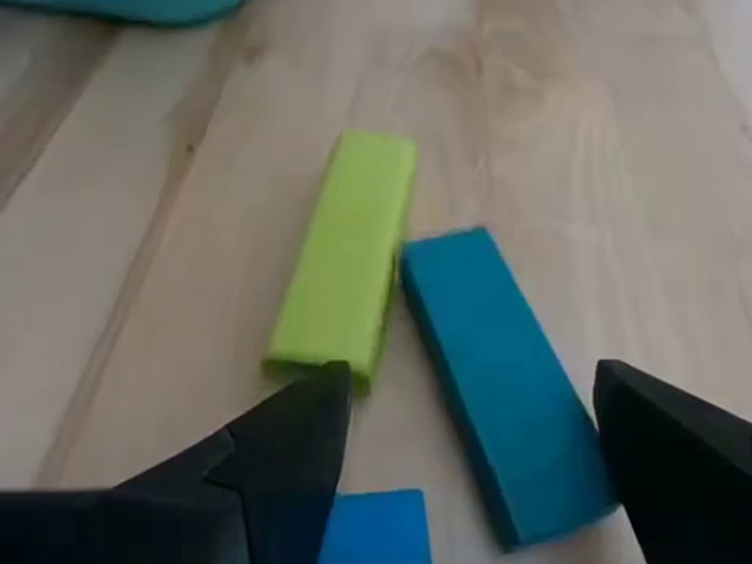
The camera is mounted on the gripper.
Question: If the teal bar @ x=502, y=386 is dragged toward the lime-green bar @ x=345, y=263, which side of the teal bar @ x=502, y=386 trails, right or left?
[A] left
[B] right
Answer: B

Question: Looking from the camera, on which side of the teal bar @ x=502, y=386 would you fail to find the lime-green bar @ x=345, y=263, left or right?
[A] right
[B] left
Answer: A

